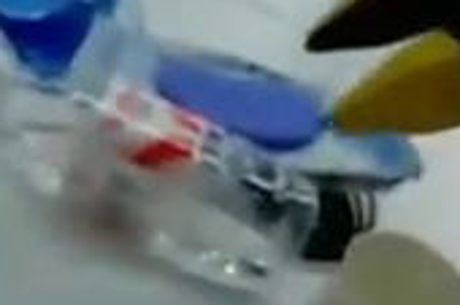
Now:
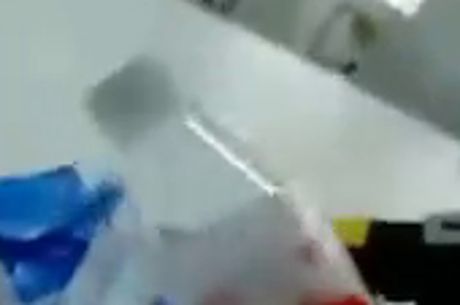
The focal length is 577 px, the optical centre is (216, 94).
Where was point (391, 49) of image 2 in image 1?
out of view
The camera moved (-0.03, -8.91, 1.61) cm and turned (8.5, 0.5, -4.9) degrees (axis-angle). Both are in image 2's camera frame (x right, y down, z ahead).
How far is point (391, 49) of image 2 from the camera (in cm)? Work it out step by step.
Same point in image 1: out of view, so can't triangulate
Depth ≈ 341.8 cm
